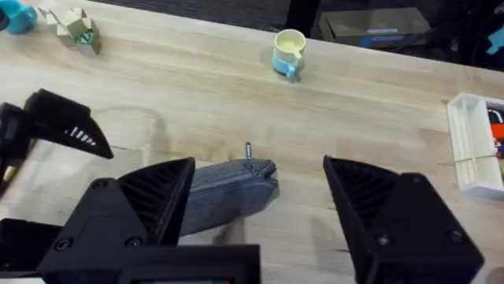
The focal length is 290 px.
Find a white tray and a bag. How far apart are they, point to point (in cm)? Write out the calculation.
White tray: pixel (476, 153), depth ~ 50.5 cm
Bag: pixel (228, 194), depth ~ 37.5 cm
Difference across the image ~ 42.6 cm
Depth difference = 50.5 - 37.5 = 13.0 cm
Distance = sqrt(difference across the image**2 + depth difference**2) = sqrt(42.6**2 + 13.0**2) = 44.5 cm
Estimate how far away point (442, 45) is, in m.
1.904
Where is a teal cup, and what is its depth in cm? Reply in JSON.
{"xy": [14, 16], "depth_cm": 53.1}
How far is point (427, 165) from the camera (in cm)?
51.3
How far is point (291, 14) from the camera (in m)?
1.541
